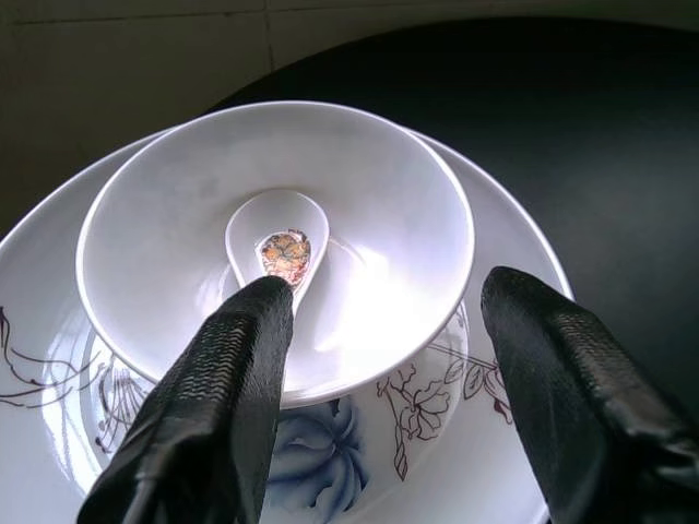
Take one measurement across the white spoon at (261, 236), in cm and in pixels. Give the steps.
Actual size: about 4.0 cm
Edges: (229, 220), (319, 264)
Size in pixels = sqrt((319 - 229)^2 + (264 - 220)^2) = 100 px
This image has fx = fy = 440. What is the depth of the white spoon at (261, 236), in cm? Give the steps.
Depth = focal length * actual size / size in pixels = 440 * 4.0 / 100 = 17.6 cm
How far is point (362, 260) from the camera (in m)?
0.175
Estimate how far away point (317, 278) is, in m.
0.170
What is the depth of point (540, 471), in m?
0.077
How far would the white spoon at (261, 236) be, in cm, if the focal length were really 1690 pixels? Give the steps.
Depth = focal length * actual size / size in pixels = 1690 * 4.0 / 100 = 67.6 cm
